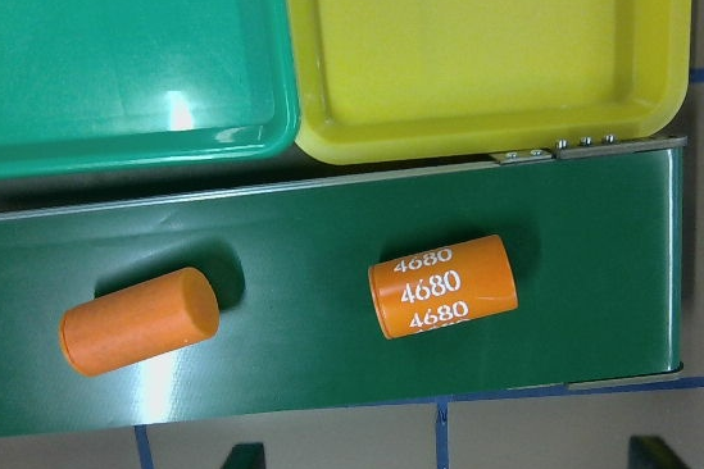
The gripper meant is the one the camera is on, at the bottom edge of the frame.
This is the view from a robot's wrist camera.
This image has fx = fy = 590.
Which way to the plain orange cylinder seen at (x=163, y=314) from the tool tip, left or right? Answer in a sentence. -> It's left for the plain orange cylinder seen at (x=163, y=314).
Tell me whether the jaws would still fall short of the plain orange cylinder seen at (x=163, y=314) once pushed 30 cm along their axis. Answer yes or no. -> No.
